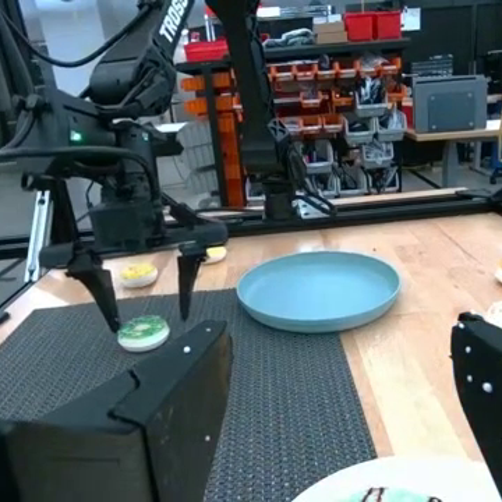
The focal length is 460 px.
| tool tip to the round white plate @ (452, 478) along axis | 0.096 m |
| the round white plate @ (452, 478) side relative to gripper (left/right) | Right |
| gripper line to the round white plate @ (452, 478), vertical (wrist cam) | 0.150 m down |
